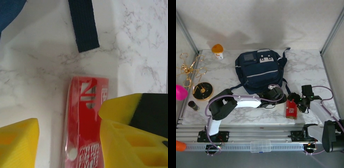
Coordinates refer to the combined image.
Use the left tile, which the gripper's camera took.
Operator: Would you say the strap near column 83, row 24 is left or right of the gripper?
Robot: Hmm, right.
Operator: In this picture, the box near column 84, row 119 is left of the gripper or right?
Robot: That's right.
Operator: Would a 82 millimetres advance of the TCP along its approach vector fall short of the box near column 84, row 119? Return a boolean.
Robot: False
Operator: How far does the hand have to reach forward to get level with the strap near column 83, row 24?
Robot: Something like 90 millimetres.
